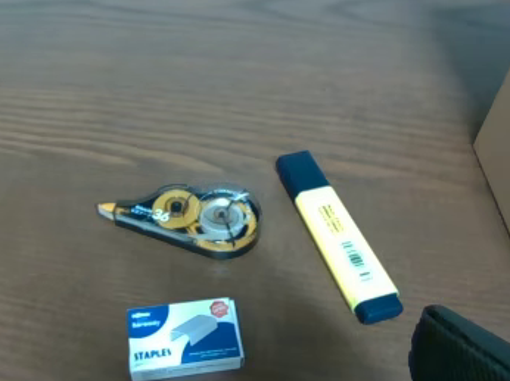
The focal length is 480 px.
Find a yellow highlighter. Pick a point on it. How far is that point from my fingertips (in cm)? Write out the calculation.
Where the fingertips would meet: at (184, 331), depth: about 9.5 cm
Yellow highlighter: at (369, 292), depth: about 23.9 cm
Forward = object depth - fingertip depth = 23.9 - 9.5 = 14.4 cm
Right of the fingertips: about 9.1 cm
Down from the fingertips: about 3.1 cm
Distance = sqrt(forward^2 + right^2 + down^2) = sqrt(14.4^2 + 9.1^2 + 3.1^2) = 17.3 cm
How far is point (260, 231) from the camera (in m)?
0.284
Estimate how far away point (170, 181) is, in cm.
31.9
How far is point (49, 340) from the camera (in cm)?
24.0
